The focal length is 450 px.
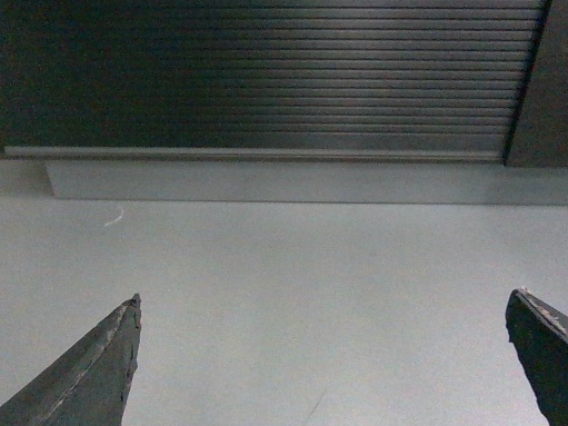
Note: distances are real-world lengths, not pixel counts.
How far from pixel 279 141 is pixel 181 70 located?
11.75 inches

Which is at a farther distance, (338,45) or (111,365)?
(338,45)

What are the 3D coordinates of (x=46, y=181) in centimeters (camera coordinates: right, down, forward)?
(-77.7, -10.2, 143.8)

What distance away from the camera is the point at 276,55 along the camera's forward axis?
3.486ft

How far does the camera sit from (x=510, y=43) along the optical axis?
0.99 metres

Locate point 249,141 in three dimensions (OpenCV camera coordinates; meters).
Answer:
(-0.090, -0.186, 1.164)

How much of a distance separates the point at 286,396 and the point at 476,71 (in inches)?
33.19

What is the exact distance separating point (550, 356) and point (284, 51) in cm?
106.0

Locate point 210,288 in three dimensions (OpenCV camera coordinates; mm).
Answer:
(-173, 178, 1050)

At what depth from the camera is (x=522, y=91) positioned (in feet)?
3.37

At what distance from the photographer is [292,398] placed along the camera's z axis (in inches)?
30.21

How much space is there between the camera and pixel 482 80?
104.2 cm

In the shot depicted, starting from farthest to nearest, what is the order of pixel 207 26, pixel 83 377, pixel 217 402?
1. pixel 207 26
2. pixel 217 402
3. pixel 83 377

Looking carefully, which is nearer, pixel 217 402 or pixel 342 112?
pixel 217 402

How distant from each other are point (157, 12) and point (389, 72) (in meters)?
0.56

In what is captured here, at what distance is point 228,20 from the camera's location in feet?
3.36

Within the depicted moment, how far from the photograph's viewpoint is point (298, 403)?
755mm

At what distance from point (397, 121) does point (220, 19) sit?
48.9cm

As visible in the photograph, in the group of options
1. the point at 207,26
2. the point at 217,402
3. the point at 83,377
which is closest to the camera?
the point at 83,377

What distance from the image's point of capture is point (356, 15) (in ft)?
3.33

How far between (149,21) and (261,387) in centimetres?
82.4

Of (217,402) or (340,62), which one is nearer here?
(217,402)

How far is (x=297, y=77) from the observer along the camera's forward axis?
108.8 cm
